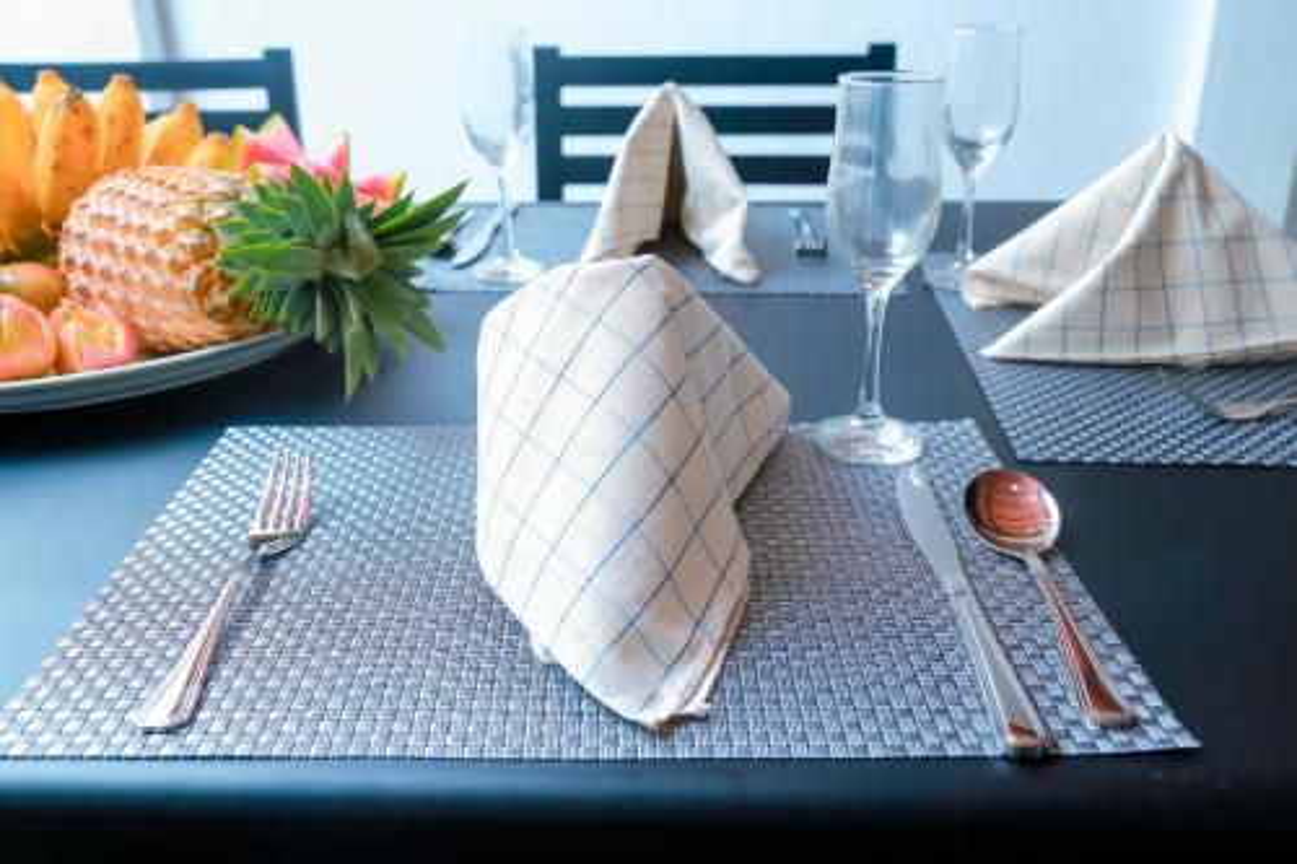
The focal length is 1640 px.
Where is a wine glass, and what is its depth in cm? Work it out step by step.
Location: (883, 229)
Edge pixels: (867, 463), (893, 73)
Span in the image = √((893 - 867)² + (463 - 73)²) = 391 px
True span ≈ 20.6 cm
Depth = focal length · true span / span in the image = 1640 · 20.6 / 391 = 86.4 cm
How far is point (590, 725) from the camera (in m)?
0.707
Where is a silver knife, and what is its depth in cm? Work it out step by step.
Location: (974, 621)
Edge pixels: (904, 468), (1033, 758)
Span in the image = √((1033 - 904)² + (758 - 468)²) = 317 px
True span ≈ 14.2 cm
Depth = focal length · true span / span in the image = 1640 · 14.2 / 317 = 73.5 cm
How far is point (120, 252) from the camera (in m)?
0.990
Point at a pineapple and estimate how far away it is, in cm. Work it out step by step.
Location: (252, 260)
Edge pixels: (60, 240), (413, 276)
Span in the image = √((413 - 60)² + (276 - 240)²) = 355 px
True span ≈ 21.4 cm
Depth = focal length · true span / span in the image = 1640 · 21.4 / 355 = 98.9 cm
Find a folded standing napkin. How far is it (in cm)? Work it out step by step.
Location: (618, 476)
Edge pixels: (603, 263), (644, 725)
Span in the image = √((644 - 603)² + (725 - 263)²) = 464 px
True span ≈ 21.9 cm
Depth = focal length · true span / span in the image = 1640 · 21.9 / 464 = 77.4 cm
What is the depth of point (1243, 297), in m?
1.045
